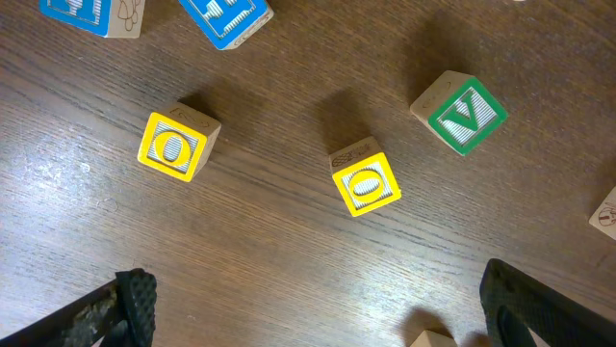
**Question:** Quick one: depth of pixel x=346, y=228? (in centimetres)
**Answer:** 22 centimetres

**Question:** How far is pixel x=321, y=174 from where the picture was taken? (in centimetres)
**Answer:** 20 centimetres

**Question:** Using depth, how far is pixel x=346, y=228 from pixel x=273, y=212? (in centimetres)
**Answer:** 5 centimetres

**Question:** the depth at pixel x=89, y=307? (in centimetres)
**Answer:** 7 centimetres

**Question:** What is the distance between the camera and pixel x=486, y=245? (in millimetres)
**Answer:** 222 millimetres

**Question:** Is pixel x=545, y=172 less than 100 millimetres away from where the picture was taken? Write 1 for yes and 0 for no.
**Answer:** 0

